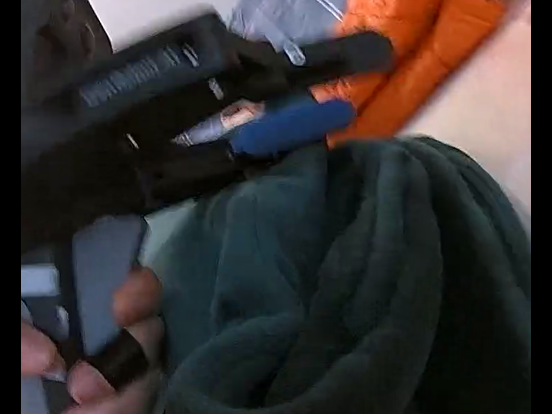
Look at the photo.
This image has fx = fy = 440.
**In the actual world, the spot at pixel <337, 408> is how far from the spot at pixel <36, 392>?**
108 mm.

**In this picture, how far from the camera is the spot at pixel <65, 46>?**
130 mm.

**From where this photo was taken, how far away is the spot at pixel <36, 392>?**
123 mm.

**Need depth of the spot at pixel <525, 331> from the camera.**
115 mm.

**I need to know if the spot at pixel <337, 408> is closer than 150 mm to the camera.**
Yes.

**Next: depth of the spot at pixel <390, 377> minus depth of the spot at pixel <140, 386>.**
-46 mm.

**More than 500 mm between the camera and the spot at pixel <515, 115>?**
No.

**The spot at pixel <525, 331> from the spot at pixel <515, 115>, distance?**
144 mm.

